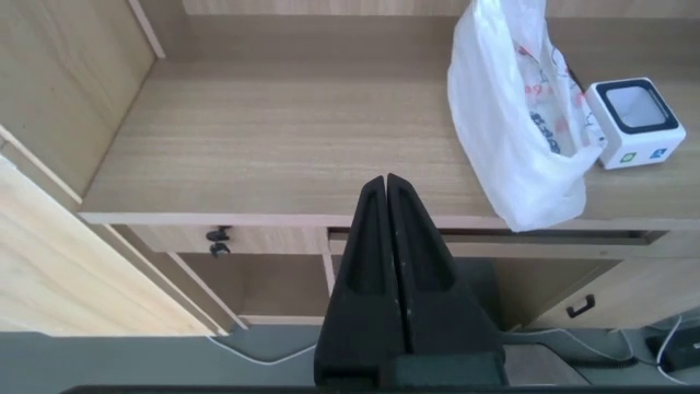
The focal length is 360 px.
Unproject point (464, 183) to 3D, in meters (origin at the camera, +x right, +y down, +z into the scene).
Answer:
(0.154, -0.029, 0.487)

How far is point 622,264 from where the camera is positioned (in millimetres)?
618

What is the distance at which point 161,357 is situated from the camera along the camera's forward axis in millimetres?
1019

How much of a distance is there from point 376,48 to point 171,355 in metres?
0.967

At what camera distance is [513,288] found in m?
1.004

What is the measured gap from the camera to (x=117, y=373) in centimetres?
99.3

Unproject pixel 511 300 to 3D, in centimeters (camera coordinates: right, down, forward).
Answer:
(45.1, 26.6, 101.1)

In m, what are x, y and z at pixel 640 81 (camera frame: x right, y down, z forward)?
(0.411, -0.174, 0.511)

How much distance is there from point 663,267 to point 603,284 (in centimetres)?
9.7

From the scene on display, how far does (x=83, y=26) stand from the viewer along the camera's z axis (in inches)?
18.45

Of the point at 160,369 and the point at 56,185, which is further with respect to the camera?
the point at 160,369

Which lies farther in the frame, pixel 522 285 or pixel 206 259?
pixel 522 285

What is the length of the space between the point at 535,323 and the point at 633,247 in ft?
1.415

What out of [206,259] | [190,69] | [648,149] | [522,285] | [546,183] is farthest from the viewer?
[522,285]

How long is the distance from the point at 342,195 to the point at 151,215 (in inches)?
9.53

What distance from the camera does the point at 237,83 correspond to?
0.596 metres

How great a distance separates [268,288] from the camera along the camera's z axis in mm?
1012

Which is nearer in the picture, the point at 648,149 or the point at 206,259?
the point at 648,149

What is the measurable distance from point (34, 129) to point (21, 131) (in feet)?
0.054

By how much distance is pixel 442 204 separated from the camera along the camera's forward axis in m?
0.467

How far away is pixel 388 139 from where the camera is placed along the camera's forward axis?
0.530 meters

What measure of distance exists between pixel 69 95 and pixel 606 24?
3.022ft

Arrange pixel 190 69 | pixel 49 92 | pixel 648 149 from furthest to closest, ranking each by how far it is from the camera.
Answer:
1. pixel 190 69
2. pixel 648 149
3. pixel 49 92
